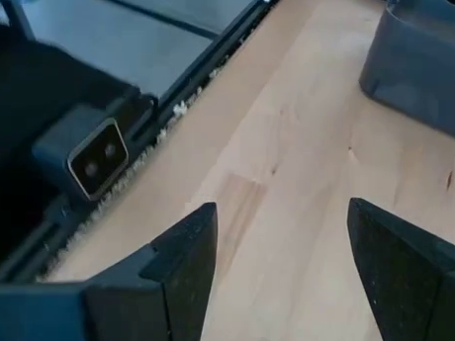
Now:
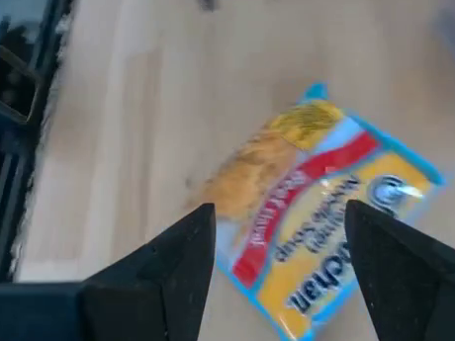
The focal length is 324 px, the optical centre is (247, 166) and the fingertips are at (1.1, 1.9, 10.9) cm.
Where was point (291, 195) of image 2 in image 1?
out of view
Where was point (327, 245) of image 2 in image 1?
out of view
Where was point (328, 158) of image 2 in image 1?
out of view
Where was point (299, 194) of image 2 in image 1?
out of view
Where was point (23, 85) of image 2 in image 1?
[111, 159]
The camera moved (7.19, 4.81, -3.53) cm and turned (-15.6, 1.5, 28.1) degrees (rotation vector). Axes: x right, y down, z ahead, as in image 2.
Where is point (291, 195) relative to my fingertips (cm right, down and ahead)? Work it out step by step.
Same point in image 1: out of view, so can't triangulate
Depth ≈ 19.1 cm
Right of the camera = (x − centre x) × depth ÷ focal length = (291 − 247) × 19.1 ÷ 324 = 2.6 cm
Down from the camera = (y − centre y) × depth ÷ focal length = (195 − 166) × 19.1 ÷ 324 = 1.7 cm
From the fingertips = (right, down, depth) − fingertips = (2.6, 1.7, 19.1) − (1.1, 1.9, 10.9) = (1.5, -0.2, 8.2) cm
Is that point where the fingertips would close? no
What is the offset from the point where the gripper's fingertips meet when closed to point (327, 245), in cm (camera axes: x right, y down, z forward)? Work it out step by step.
Same point in image 1: out of view, so can't triangulate
Depth ≈ 17.6 cm
Right of the camera = (x − centre x) × depth ÷ focal length = (327 − 247) × 17.6 ÷ 324 = 4.3 cm
Down from the camera = (y − centre y) × depth ÷ focal length = (245 − 166) × 17.6 ÷ 324 = 4.3 cm
From the fingertips = (right, down, depth) − fingertips = (4.3, 4.3, 17.6) − (1.1, 1.9, 10.9) = (3.2, 2.4, 6.7) cm
Is that point where the fingertips would close? no
